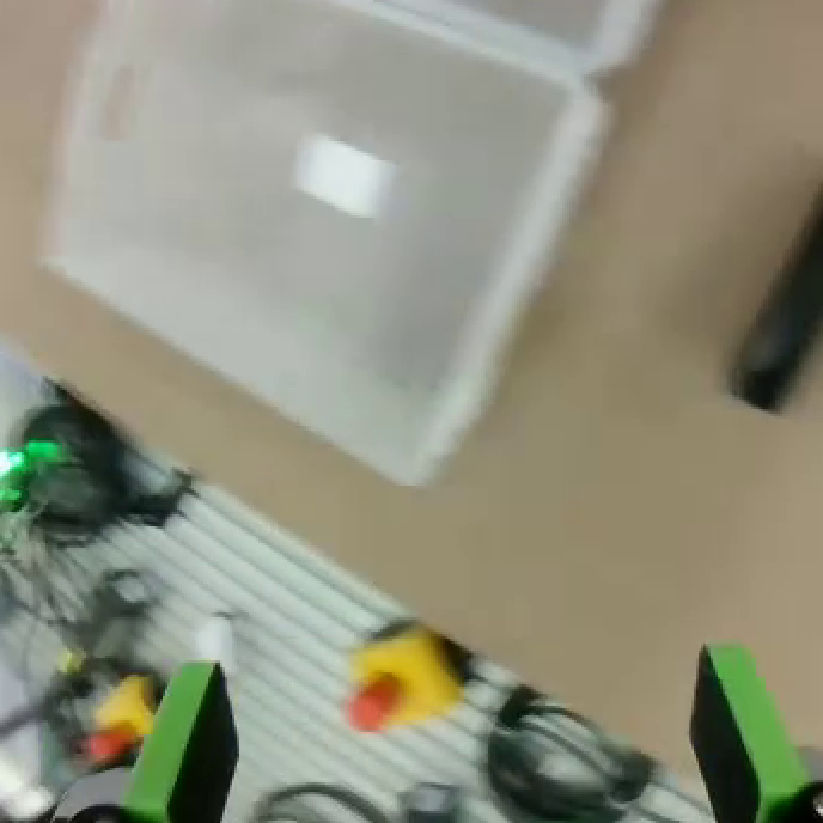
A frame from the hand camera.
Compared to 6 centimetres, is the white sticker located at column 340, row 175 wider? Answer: no
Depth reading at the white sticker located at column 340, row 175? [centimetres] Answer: 48.4
